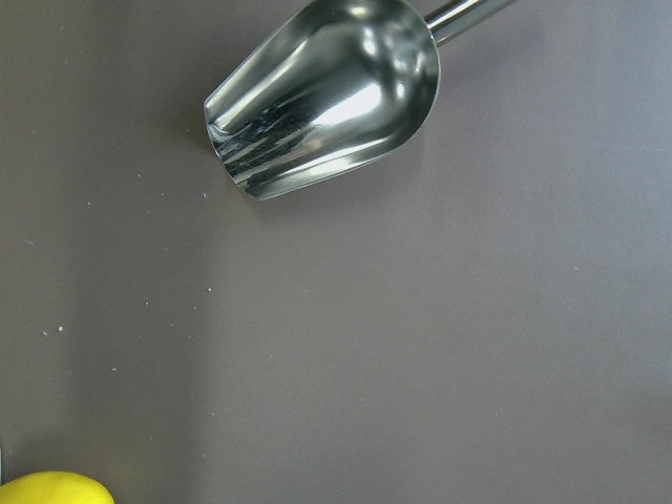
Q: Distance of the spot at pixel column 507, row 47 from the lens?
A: 12.6 in.
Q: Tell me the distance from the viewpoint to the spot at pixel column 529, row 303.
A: 13.3 in.
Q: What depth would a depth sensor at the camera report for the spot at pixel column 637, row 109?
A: 12.9 in.
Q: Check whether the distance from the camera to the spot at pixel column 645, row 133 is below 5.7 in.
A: No.
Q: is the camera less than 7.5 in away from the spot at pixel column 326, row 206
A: No.
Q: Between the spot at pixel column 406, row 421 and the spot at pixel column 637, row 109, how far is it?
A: 10.5 in.
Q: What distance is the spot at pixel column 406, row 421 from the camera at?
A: 13.5 in.
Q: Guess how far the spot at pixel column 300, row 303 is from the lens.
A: 13.0 in.
